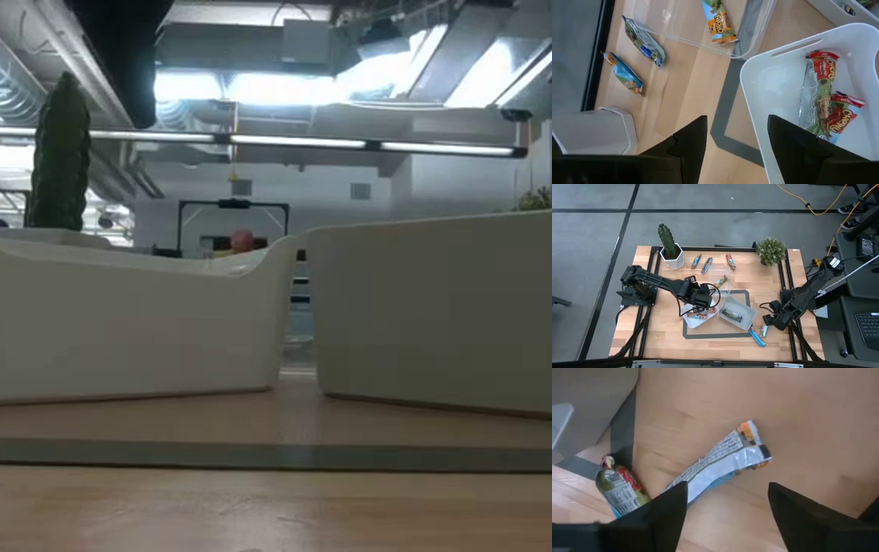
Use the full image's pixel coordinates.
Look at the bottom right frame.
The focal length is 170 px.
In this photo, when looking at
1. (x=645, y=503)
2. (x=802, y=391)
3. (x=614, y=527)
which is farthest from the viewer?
(x=645, y=503)

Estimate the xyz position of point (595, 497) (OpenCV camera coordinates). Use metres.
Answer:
(-0.145, 0.046, 0.199)

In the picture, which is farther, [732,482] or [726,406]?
[732,482]

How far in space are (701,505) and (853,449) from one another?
14.9cm

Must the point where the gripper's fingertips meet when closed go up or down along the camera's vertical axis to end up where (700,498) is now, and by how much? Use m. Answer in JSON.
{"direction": "down", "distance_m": 0.026}

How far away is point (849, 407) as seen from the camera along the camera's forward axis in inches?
4.52

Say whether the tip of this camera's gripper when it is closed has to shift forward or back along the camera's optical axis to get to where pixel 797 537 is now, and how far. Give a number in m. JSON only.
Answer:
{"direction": "back", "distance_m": 0.033}

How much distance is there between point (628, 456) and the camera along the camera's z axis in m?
0.17

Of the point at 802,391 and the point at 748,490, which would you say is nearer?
the point at 802,391

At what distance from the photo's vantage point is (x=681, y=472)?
0.17m

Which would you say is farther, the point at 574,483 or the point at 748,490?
the point at 574,483

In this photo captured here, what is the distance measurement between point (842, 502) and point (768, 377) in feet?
0.40

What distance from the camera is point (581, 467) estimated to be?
0.628 ft

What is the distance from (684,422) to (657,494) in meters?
0.09

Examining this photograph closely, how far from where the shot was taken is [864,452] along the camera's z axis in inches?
4.85

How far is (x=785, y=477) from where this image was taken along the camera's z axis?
0.15 m

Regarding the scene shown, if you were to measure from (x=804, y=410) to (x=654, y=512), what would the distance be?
12.3cm

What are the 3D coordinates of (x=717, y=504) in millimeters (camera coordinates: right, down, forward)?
(3, 50, 181)

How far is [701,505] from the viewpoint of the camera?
0.620ft

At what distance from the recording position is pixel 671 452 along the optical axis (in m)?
0.17

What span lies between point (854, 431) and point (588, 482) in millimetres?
267

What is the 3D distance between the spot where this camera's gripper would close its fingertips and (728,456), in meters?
0.03

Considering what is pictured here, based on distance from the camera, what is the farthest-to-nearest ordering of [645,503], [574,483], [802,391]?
[574,483] > [645,503] > [802,391]

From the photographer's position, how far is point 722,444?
0.444 ft

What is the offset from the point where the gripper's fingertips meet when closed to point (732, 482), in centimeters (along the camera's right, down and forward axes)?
(0.7, 0.5, 5.6)

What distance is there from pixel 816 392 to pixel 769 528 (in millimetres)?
135

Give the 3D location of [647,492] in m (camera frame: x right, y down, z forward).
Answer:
(-0.075, 0.037, 0.182)
